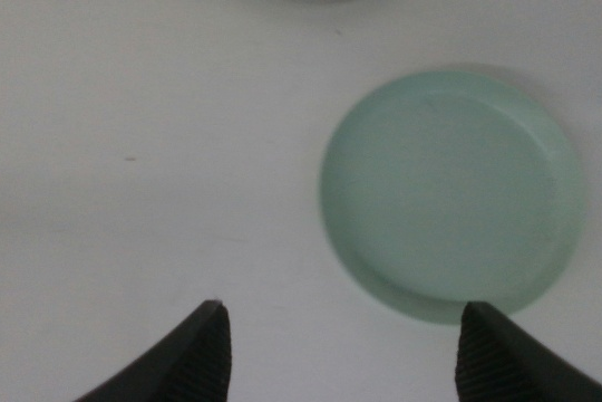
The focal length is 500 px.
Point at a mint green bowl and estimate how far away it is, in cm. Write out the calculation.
Position in the image: (452, 195)
Edge pixels: (323, 220), (579, 170)
Size in pixels = √((579 − 323)² + (220 − 170)²) = 261 px
Physical size ≈ 19.0 cm
Distance from the camera = focal length × physical size ÷ size in pixels = 500 × 19.0 ÷ 261 = 36.4 cm
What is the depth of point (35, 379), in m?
0.336
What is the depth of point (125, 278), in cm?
35.3
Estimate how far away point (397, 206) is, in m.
0.370
